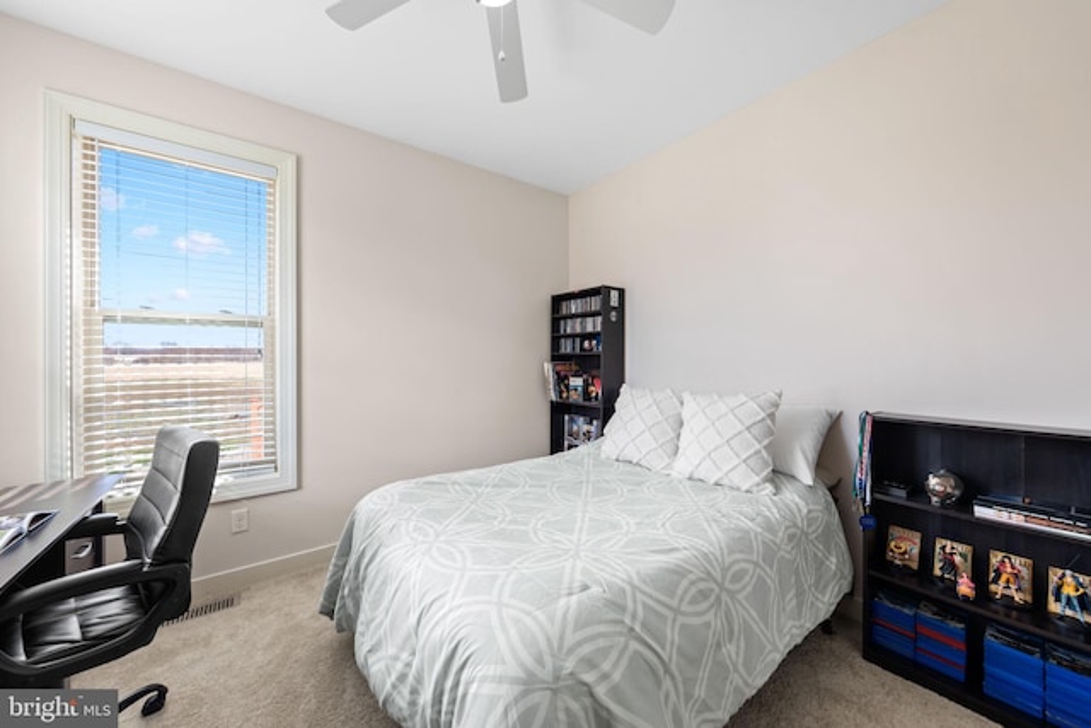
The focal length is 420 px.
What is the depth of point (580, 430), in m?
3.400
